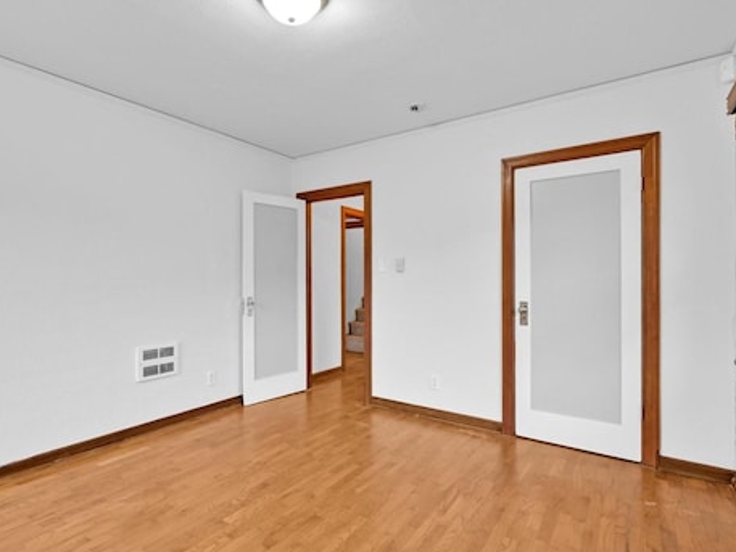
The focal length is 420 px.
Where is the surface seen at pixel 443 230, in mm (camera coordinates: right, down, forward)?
(639, -395, 3803)

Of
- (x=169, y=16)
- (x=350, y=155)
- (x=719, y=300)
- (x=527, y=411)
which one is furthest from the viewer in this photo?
(x=350, y=155)

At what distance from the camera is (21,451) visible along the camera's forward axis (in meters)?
2.53

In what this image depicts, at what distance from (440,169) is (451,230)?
567 mm

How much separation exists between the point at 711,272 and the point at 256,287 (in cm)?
353

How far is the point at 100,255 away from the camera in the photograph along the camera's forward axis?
2.98 metres

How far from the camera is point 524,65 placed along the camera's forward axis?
287cm

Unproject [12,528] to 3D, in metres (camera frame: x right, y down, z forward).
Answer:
(-1.80, 1.27, 1.96)

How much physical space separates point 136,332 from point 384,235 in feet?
7.73

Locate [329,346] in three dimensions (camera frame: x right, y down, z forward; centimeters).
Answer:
(-54, 94, 556)

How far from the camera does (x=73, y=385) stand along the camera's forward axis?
2798 mm

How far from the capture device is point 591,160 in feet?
10.5

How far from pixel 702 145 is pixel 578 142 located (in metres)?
0.70

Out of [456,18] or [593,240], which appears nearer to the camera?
[456,18]

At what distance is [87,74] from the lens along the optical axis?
8.91 ft

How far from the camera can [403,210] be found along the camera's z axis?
403 centimetres

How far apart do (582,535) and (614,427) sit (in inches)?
46.0

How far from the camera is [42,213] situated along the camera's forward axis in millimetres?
2659

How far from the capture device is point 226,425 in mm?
3497

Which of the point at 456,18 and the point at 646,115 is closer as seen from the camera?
the point at 456,18

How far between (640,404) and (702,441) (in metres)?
0.36

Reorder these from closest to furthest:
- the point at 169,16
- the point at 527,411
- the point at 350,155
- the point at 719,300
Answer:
the point at 169,16 → the point at 719,300 → the point at 527,411 → the point at 350,155

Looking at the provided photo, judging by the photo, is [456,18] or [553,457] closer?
[456,18]
